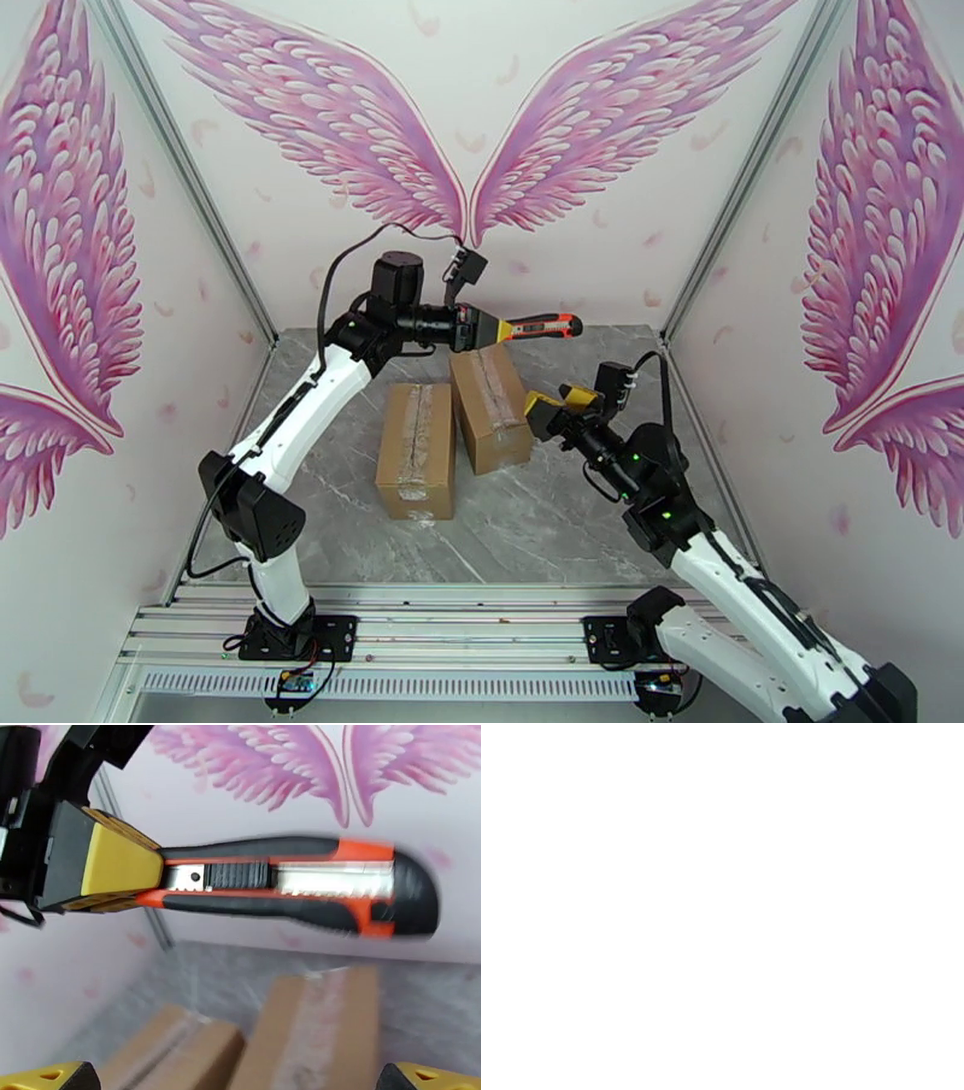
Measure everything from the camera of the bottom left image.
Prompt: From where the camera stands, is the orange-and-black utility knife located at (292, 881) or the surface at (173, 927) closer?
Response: Should be the orange-and-black utility knife located at (292, 881).

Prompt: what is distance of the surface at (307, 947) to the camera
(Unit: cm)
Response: Somewhere near 74.2 cm.

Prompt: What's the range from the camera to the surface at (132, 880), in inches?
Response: The depth is 6.3 in.

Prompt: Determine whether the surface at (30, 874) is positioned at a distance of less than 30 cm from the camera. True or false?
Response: True.

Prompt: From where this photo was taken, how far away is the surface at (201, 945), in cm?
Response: About 91.9 cm from the camera.

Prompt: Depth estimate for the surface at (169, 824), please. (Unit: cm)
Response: The camera is 79.6 cm from the surface at (169, 824).

